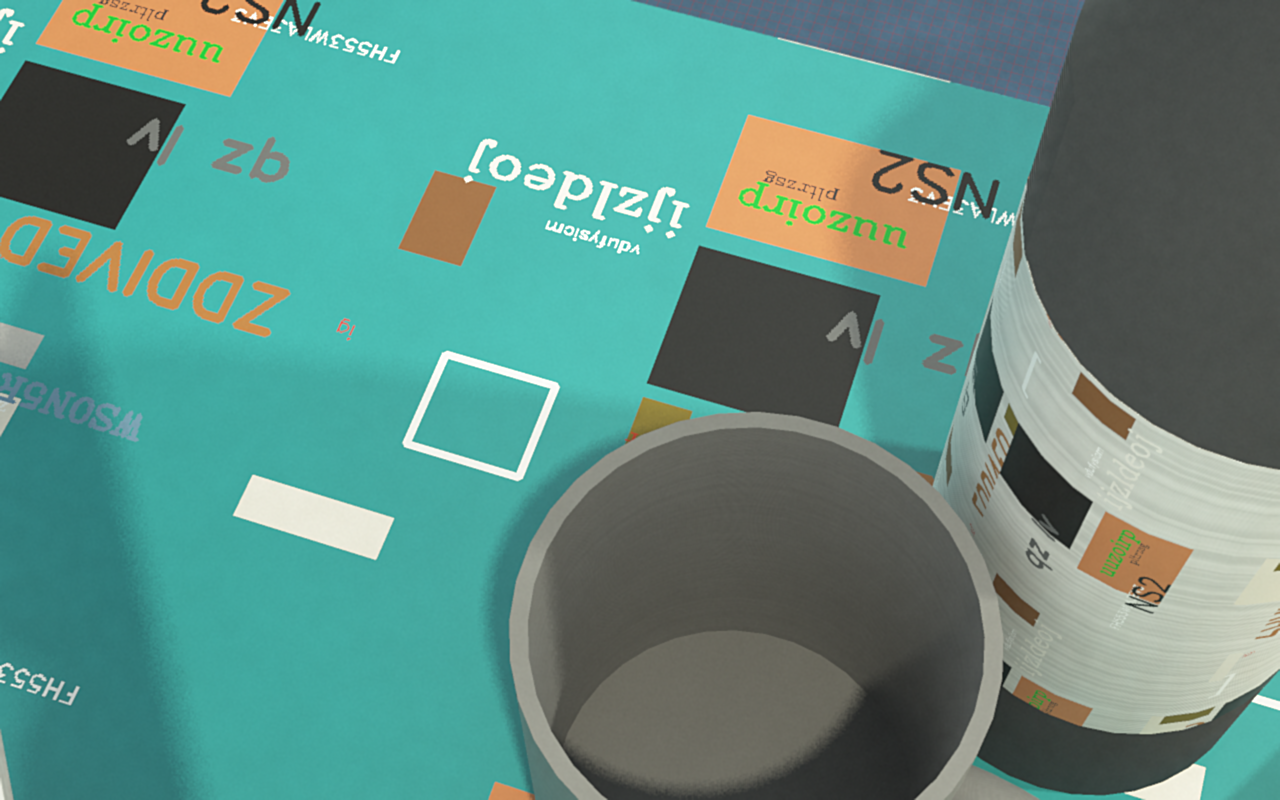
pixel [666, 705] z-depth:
15.3 inches.
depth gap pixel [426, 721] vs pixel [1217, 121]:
6.9 inches.
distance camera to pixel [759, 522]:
13.7 inches.
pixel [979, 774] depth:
11.8 inches.
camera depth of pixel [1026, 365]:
10.9 inches.
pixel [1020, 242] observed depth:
10.8 inches.
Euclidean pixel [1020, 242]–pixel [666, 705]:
6.1 inches.
